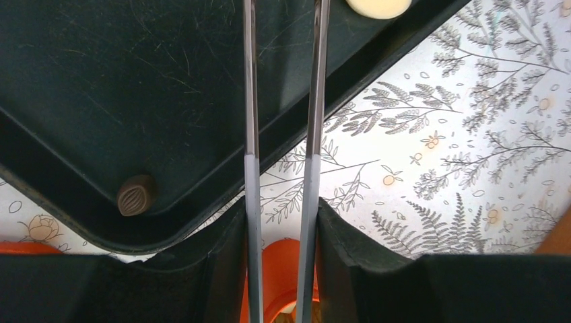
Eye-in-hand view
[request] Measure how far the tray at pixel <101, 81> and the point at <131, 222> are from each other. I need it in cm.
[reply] Roughly 8.7 centimetres in a straight line.
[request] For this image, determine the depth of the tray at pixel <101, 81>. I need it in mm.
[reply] Looks like 163 millimetres.
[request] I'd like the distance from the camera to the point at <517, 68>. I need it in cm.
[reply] Around 20.9 centimetres.
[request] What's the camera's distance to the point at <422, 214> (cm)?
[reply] 23.1 centimetres or so.
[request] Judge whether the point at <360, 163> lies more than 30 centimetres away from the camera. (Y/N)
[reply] N
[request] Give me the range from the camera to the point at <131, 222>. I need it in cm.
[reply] I'd say 18.2 centimetres.
